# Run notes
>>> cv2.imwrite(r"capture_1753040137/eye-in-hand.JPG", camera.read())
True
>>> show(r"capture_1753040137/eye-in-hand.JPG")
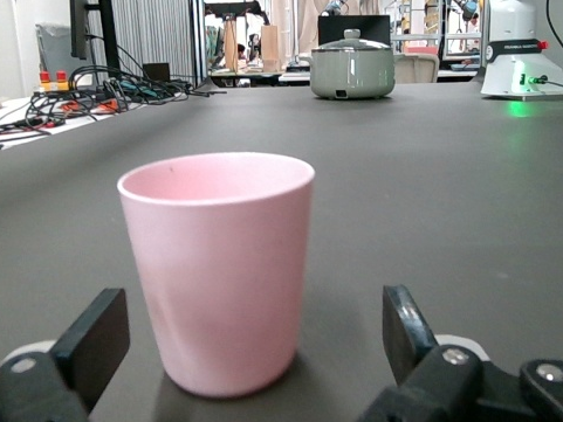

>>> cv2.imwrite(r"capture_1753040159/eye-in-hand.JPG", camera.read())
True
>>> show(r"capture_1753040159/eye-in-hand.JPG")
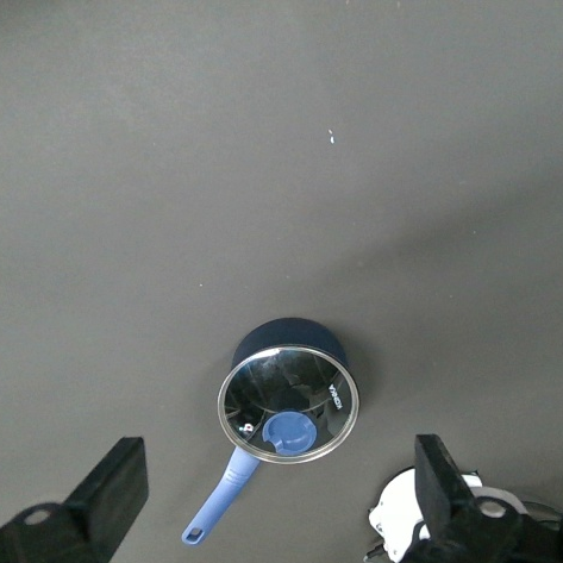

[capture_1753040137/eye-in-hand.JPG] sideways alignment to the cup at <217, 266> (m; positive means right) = -0.013
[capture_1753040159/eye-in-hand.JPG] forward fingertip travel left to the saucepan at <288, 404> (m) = 0.375
